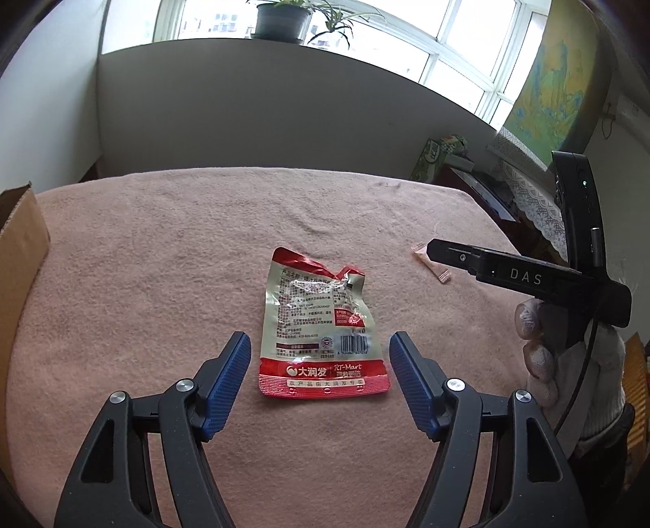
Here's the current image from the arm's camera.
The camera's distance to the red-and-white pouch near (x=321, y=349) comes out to 14.2 cm.
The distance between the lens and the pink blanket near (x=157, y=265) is 15.6 cm.
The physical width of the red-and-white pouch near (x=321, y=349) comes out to 7.3 cm.
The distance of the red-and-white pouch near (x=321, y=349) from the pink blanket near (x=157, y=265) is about 13.2 cm.
